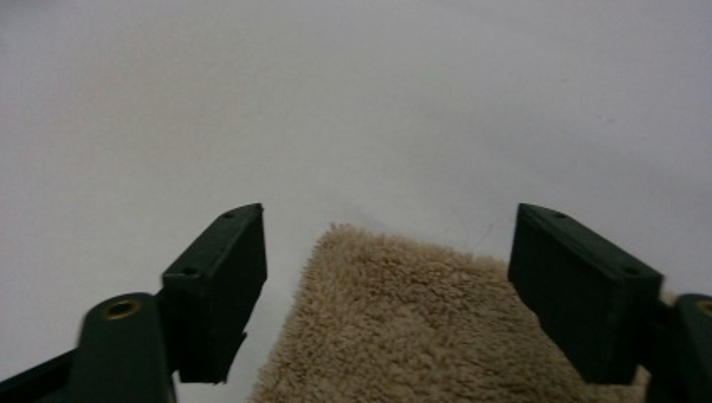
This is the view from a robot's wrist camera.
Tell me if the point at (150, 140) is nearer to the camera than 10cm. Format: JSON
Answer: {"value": false}
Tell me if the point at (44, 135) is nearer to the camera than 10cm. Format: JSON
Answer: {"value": false}
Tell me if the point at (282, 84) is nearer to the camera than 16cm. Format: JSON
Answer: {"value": false}
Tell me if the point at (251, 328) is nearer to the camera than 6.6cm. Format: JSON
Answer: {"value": false}
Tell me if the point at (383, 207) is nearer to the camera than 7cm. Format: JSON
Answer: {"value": false}
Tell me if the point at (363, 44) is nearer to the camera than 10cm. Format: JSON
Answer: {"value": false}
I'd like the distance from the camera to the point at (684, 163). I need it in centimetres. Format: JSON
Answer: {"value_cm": 15.1}
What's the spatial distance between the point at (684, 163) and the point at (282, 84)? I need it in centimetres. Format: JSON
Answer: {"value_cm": 19.2}
